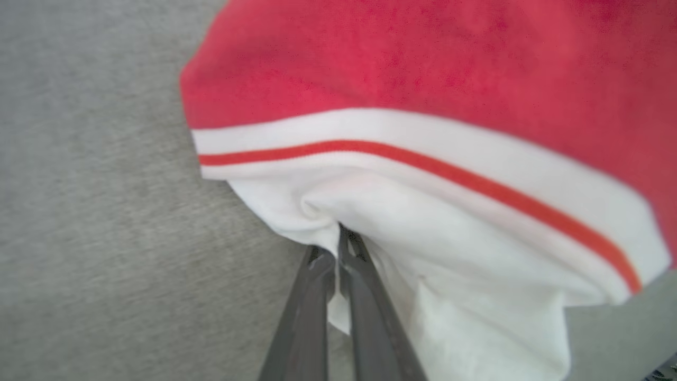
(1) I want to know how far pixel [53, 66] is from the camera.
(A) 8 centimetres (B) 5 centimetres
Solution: (A)
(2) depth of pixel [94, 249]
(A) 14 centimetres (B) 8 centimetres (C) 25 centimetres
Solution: (B)
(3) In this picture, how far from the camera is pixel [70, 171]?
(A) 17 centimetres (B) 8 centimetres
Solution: (B)
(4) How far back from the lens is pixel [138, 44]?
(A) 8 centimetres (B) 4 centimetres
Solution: (A)
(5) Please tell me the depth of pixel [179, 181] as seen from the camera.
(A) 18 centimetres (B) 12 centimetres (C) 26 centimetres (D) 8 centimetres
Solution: (D)
